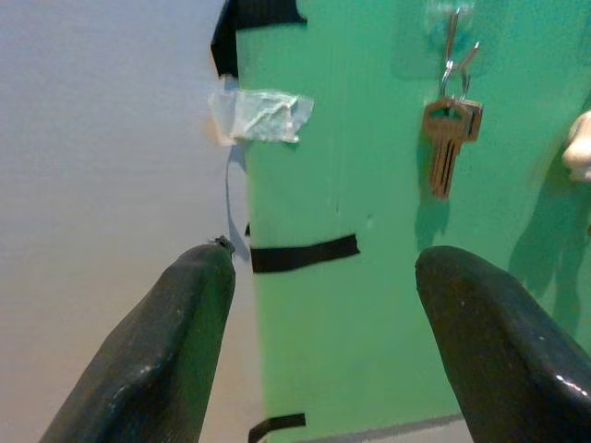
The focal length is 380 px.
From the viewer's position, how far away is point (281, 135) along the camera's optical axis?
184 millimetres

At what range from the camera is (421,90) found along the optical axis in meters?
0.18

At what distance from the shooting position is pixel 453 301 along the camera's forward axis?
0.266 feet

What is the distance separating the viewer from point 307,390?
273 millimetres

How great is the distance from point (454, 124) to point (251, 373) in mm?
201

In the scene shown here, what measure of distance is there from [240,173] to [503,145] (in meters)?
0.14

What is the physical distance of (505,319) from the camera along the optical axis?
0.212ft

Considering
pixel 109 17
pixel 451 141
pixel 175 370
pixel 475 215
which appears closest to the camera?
pixel 175 370

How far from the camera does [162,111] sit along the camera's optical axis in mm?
175

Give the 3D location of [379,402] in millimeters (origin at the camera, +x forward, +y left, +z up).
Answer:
(297, -65, -143)

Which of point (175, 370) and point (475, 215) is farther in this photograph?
point (475, 215)

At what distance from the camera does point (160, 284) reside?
74mm

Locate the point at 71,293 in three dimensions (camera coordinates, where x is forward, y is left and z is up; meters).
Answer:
(0.212, 0.128, -0.040)

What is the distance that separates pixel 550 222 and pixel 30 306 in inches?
12.48

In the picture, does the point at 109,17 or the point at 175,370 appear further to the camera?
the point at 109,17

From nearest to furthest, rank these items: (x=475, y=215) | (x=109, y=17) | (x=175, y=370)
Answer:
(x=175, y=370) < (x=109, y=17) < (x=475, y=215)

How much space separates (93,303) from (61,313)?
1.9 centimetres

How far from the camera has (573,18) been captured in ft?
0.60

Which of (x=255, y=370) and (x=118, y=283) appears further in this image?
(x=255, y=370)

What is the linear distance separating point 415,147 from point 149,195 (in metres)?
0.14

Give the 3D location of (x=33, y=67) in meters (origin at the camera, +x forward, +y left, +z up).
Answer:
(0.158, 0.111, 0.065)

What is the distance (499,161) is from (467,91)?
0.05 metres

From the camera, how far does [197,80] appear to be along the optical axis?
17.0cm
